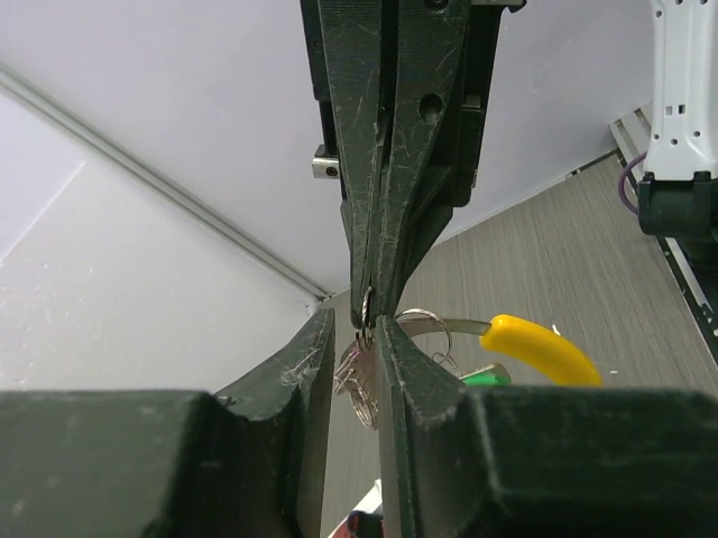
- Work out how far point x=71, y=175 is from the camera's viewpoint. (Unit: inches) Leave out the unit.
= 30.4
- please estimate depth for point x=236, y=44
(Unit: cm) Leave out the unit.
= 67.8
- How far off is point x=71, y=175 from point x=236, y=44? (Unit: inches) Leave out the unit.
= 15.0
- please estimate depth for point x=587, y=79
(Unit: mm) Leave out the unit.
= 668
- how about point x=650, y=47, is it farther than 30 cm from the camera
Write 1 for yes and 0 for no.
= 1
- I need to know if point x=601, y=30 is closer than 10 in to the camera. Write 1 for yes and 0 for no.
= 0
